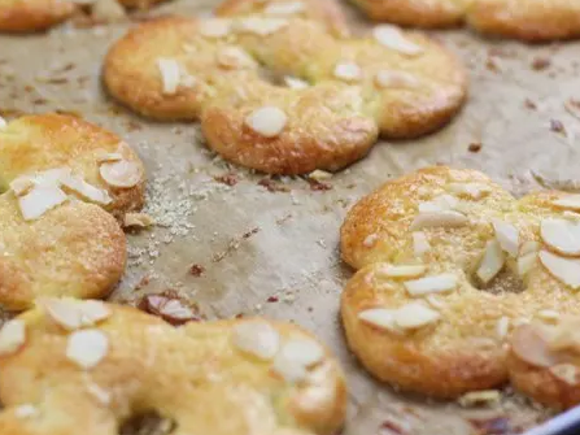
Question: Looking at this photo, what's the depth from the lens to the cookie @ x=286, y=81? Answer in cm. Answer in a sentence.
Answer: From where the picture was taken, the cookie @ x=286, y=81 is about 40.3 cm away.

